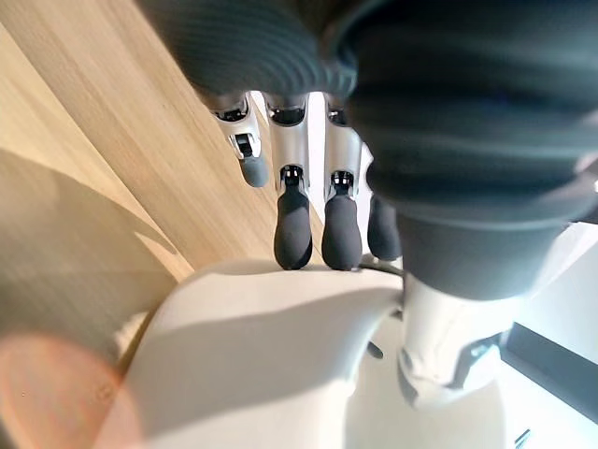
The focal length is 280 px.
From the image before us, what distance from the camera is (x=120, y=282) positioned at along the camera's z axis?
0.263 ft

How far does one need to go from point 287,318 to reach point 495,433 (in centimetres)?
8.3

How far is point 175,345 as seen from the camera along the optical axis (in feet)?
0.244

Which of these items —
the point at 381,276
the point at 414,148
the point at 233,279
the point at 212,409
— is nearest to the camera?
the point at 414,148

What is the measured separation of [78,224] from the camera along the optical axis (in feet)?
0.251

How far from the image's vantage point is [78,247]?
0.074 m

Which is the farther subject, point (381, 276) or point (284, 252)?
point (284, 252)

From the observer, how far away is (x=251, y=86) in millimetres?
62

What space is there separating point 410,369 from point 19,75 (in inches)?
5.25

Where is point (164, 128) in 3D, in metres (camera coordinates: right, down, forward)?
(-0.054, -0.039, 0.107)

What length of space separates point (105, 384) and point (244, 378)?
0.104 ft

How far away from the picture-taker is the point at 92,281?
7.3cm

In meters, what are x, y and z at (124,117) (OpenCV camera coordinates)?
(-0.064, -0.040, 0.099)

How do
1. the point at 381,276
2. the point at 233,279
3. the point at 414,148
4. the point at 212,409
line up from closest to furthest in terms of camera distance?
the point at 414,148, the point at 212,409, the point at 381,276, the point at 233,279

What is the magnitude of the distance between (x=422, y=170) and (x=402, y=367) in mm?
52

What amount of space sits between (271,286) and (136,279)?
0.155 feet

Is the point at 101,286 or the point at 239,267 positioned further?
the point at 239,267

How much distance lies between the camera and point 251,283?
4.55 inches

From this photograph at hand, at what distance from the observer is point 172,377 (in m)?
0.068

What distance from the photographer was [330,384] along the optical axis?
73 mm

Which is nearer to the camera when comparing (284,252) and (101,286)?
(101,286)

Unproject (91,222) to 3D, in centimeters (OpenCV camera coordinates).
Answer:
(-6.1, -0.3, 8.0)

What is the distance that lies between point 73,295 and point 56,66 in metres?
0.072
